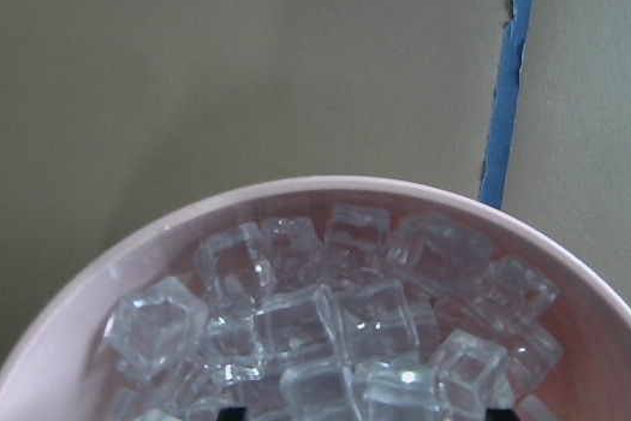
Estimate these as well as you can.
Which half of the picture would contain the ice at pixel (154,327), right or left, after a flip that keeps the left and right edges where they are?
A) right
B) left
Answer: B
If only the left half of the picture were kept, would the ice be cropped out?
A) no
B) yes
Answer: A
